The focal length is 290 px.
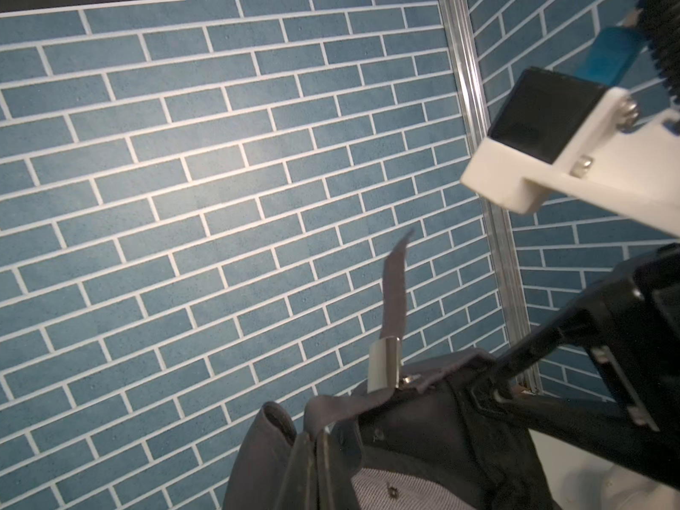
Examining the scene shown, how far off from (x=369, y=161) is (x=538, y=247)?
0.381 m

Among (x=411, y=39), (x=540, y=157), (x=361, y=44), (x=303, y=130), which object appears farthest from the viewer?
(x=411, y=39)

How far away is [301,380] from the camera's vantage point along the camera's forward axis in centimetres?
50.4

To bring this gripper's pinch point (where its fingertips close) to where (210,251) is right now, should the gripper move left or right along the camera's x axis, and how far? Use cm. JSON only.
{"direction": "left", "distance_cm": 20.2}

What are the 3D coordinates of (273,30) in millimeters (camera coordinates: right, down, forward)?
(-115, -348, 488)

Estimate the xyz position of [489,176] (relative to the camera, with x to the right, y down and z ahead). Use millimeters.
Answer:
(60, -29, 124)

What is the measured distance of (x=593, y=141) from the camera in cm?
10.8

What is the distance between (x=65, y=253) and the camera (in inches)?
14.42

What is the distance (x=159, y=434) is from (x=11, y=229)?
13.60 inches

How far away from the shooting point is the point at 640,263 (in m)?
0.110

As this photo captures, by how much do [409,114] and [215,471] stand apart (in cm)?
71.0

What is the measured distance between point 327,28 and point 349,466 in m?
0.619

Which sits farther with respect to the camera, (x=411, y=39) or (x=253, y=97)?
(x=411, y=39)

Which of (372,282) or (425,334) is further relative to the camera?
(425,334)

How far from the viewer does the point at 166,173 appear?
42.1 cm

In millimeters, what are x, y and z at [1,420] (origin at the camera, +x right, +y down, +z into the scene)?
(-469, 212, 333)

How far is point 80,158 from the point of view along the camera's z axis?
1.233ft

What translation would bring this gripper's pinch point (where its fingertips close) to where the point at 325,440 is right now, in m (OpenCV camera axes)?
(0.005, -0.005, -0.010)

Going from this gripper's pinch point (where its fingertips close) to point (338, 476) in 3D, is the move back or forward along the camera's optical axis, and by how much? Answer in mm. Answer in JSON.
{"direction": "back", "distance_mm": 24}

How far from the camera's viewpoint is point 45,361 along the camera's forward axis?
0.354 meters

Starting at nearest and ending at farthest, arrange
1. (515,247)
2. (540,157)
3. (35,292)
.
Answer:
(540,157) → (35,292) → (515,247)

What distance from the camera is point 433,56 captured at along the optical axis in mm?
623

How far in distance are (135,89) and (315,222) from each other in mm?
328

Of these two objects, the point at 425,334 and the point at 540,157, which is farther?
the point at 425,334

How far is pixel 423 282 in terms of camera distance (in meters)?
0.616

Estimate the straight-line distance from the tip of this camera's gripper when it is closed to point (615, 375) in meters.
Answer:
0.110

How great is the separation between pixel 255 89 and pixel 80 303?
408 mm
